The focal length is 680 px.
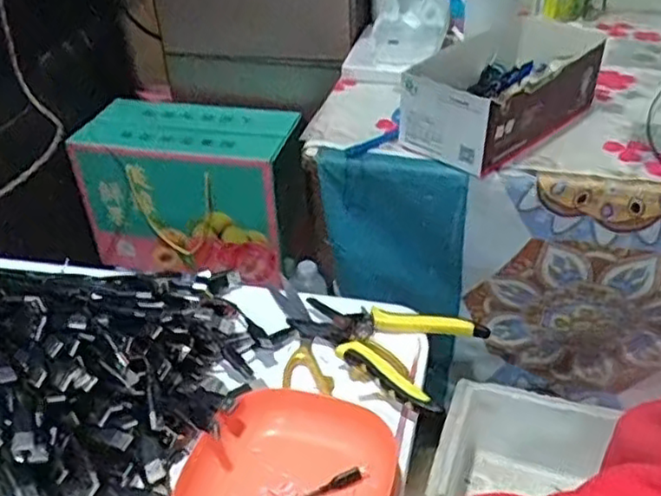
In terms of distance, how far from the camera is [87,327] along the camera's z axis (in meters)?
0.497

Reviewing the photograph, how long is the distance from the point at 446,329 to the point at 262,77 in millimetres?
584

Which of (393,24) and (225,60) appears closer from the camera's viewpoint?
(393,24)

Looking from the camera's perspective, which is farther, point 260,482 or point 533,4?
point 533,4

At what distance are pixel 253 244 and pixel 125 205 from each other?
20.8 cm

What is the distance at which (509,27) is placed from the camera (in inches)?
35.26

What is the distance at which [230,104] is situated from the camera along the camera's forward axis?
42.11 inches

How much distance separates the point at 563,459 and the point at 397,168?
0.534 meters

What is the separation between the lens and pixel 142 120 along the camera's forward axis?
3.415ft

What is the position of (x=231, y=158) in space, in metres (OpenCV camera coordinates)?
(-0.138, -0.125, 0.942)

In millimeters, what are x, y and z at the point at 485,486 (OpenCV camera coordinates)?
(233, 358, 1019)

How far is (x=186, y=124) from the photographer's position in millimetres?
1024

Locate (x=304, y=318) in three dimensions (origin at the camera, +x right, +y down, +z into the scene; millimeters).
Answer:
(-23, 62, 593)

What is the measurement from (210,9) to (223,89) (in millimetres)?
135

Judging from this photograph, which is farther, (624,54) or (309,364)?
(624,54)

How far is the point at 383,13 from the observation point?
92.2 centimetres

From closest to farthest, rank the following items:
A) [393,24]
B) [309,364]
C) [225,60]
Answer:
1. [309,364]
2. [393,24]
3. [225,60]

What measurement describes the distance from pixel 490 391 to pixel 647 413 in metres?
0.620

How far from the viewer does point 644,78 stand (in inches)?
36.88

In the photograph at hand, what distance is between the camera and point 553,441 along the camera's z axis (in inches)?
38.88

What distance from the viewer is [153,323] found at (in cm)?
51.7

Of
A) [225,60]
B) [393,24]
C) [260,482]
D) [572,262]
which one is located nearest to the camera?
[260,482]

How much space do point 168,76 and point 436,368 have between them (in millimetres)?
630
